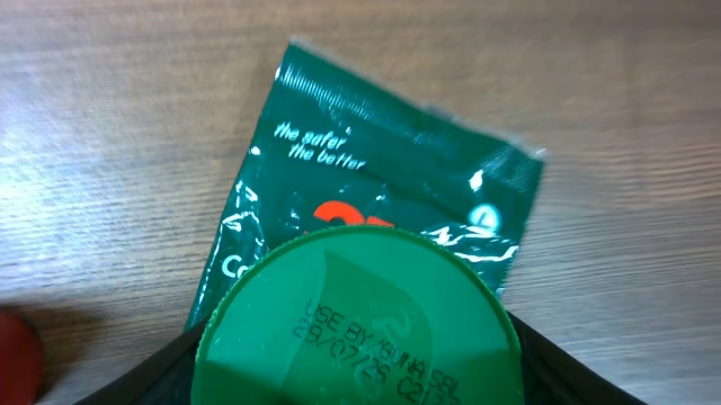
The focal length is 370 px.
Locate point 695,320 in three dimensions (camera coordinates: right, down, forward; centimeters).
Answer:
(19.1, 6.7, 20.7)

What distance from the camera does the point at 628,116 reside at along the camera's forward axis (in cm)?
21.3

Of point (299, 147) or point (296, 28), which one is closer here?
point (299, 147)

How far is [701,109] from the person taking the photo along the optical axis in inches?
8.65

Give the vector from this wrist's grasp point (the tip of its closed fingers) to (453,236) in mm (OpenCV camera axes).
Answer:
(45, -18, 81)

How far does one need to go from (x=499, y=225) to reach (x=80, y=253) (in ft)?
0.655

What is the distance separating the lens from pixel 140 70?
17.8 centimetres

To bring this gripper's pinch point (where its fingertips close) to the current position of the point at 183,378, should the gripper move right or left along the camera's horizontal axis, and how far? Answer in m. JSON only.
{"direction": "left", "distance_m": 0.033}

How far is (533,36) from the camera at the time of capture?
20.9 cm

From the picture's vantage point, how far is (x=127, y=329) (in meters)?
0.167

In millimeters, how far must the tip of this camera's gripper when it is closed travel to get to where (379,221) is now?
79

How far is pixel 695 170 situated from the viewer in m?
0.216

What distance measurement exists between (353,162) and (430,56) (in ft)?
0.260

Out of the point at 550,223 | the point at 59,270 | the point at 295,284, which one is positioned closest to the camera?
the point at 295,284

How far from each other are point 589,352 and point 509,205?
9.6 centimetres

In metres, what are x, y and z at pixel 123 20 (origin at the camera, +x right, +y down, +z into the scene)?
(-0.118, -0.091, 0.179)

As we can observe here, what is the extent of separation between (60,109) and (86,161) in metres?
0.028

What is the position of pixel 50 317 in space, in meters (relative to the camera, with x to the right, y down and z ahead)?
(-0.141, 0.052, 0.163)

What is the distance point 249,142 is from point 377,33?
9.0cm

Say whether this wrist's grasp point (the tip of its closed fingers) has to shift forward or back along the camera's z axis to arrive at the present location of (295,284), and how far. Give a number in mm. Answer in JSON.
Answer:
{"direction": "back", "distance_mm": 19}

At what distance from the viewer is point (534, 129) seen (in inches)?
8.02

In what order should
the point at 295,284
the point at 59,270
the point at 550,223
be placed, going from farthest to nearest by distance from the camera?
the point at 550,223, the point at 59,270, the point at 295,284

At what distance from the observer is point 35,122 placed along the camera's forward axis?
0.170m

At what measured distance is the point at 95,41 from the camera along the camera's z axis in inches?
6.95

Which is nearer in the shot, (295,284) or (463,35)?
(295,284)

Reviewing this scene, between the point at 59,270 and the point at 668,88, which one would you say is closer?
the point at 59,270
